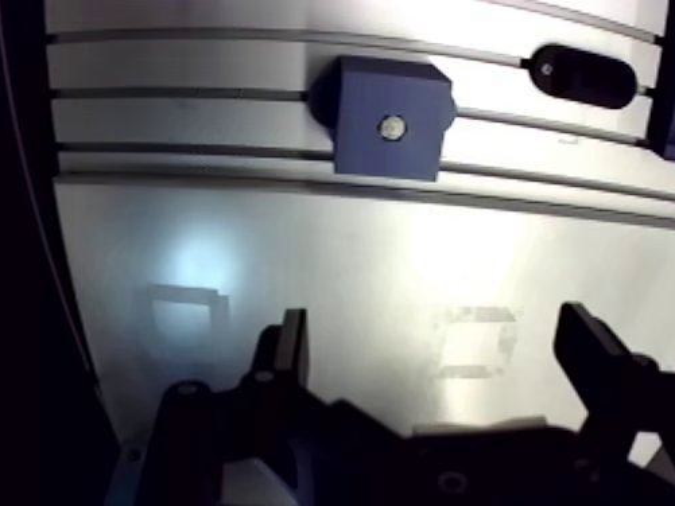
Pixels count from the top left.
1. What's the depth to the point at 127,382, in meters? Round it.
From where the picture was taken, the point at 127,382 is about 0.54 meters away.
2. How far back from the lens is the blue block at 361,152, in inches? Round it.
The estimated depth of the blue block at 361,152 from the camera is 14 inches.
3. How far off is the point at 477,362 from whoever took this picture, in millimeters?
In camera coordinates, the point at 477,362 has a depth of 537 millimeters.
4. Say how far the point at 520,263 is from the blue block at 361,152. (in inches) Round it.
Measured point to point, the point at 520,263 and the blue block at 361,152 are 8 inches apart.
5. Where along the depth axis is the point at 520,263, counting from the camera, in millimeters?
The distance from the camera to the point at 520,263 is 472 millimeters.
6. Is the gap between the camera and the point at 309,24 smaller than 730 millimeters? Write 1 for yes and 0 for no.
1
